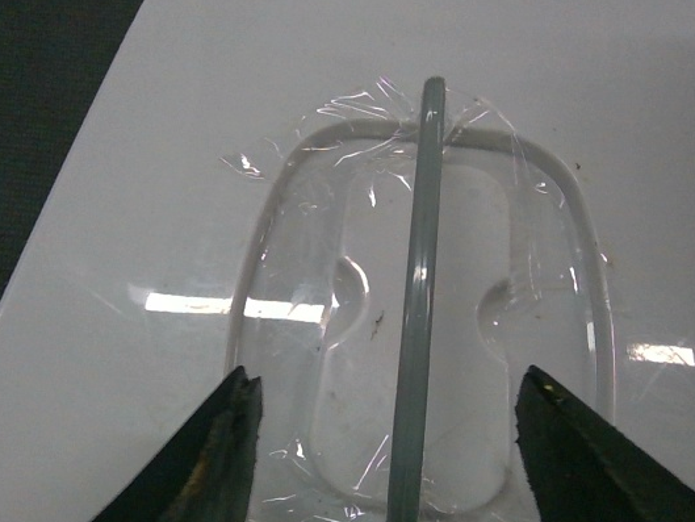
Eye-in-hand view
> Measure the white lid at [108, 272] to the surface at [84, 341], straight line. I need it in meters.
0.02
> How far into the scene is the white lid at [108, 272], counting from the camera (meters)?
0.14
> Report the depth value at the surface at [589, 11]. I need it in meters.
0.18
